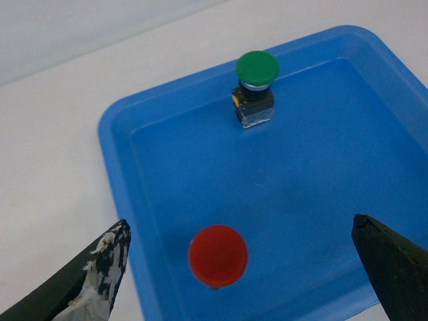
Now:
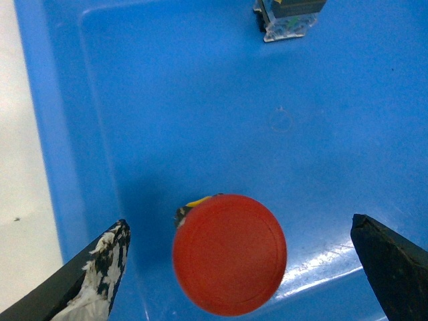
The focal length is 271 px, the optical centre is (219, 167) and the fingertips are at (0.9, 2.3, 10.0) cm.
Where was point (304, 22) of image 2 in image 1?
[266, 113]
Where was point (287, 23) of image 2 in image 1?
[255, 116]
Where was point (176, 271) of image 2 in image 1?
[191, 267]
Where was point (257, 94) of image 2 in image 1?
[242, 162]
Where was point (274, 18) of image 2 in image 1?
[244, 116]
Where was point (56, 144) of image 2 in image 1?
[125, 211]
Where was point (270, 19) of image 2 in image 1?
[243, 116]
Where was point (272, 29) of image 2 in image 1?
[246, 121]
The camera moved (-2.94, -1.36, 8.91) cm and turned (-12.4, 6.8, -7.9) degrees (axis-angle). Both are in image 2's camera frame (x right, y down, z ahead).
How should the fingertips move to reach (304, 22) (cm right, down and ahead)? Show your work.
In image 1: (266, 113)
Lens distortion: small
Corrected for the turn = (266, 113) rotated by (12.4, -6.8, 7.9) degrees = (247, 55)
Disparity in x = 247 - 304 = -57 px
Pixels from centre = 247 - 219 = 28 px
Depth = (focal length * move right - pixels from centre * move ahead) / disparity = (271 * (-2.94) - 28 * 8.91) / (-57) = (-796.74 - 249.48) / (-57) = -1046.22 / (-57) = 18.4 cm
Right of the camera: about 5.8 cm
Down from the camera: about -10.0 cm
From the fingertips = (right, down, depth) - fingertips = (5.8, -10.0, 18.4) - (0.9, 2.3, 10.0) = (4.9, -12.3, 8.4) cm
Between the fingers? no
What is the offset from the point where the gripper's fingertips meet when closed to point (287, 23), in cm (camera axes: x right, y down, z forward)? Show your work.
In image 1: (255, 116)
Lens distortion: small
Corrected for the turn = (255, 116) rotated by (12.4, -6.8, 7.9) degrees = (235, 56)
Disparity in x = 235 - 287 = -52 px
Pixels from centre = 235 - 219 = 16 px
Depth = (focal length * move right - pixels from centre * move ahead) / disparity = (271 * (-2.94) - 16 * 8.91) / (-52) = (-796.74 - 142.56) / (-52) = -939.3 / (-52) = 18.1 cm
Right of the camera = (x - centre x) * depth / focal length = (287 - 219) * 18.1 / 271 = 4.5 cm
Down from the camera = (y - centre y) * depth / focal length = (23 - 167) * 18.1 / 271 = -9.6 cm
From the fingertips = (right, down, depth) - fingertips = (4.5, -9.6, 18.1) - (0.9, 2.3, 10.0) = (3.6, -11.9, 8.1) cm
Between the fingers? no
